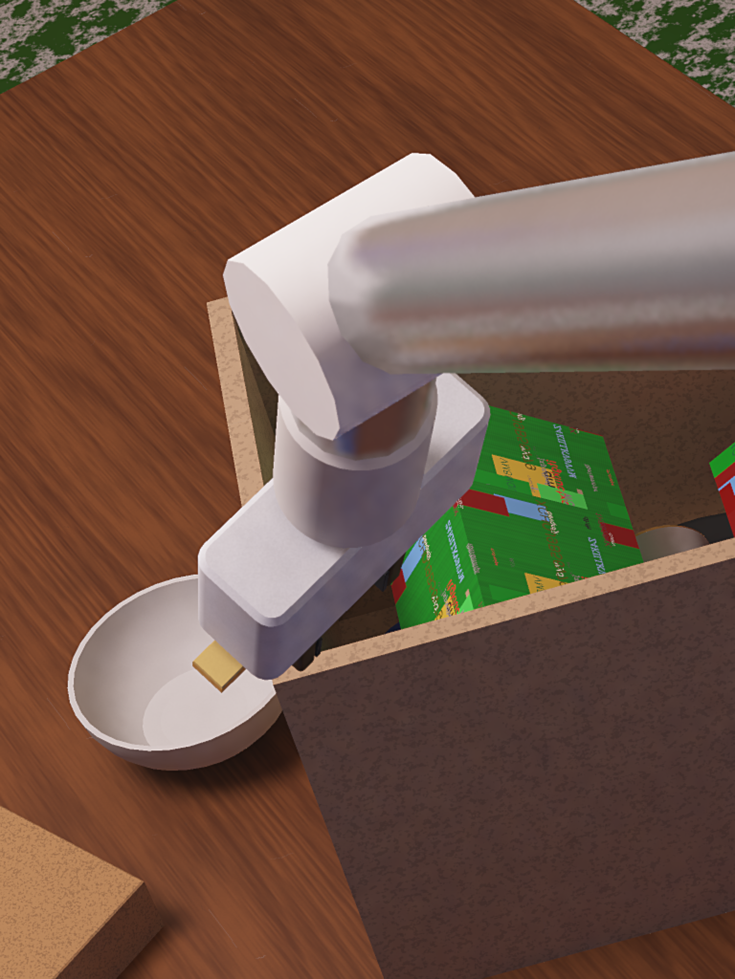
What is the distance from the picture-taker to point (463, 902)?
4.029 ft

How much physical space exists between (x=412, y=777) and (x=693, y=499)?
0.323 metres

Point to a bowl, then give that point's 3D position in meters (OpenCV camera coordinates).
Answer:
(161, 687), at (-0.108, 0.104, 1.443)

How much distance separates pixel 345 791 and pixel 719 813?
0.560ft

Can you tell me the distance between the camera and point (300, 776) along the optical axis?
4.532 feet

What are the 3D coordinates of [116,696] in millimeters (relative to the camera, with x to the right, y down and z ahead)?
(-130, 107, 1430)

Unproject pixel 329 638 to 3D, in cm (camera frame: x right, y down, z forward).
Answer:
(-1.9, 7.3, 135.1)

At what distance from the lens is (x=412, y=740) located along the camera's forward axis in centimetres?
115.5

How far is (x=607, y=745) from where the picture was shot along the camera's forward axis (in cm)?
117.5

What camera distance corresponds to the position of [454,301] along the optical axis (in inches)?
26.21

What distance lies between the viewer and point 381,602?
4.745ft

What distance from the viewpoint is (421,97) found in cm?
178.5

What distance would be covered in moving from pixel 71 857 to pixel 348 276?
65.0cm

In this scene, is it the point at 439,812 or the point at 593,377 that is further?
the point at 593,377

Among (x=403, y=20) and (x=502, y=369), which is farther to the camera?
(x=403, y=20)

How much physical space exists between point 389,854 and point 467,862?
0.037 m

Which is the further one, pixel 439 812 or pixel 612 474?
pixel 612 474

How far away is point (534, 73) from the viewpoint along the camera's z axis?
1.775m
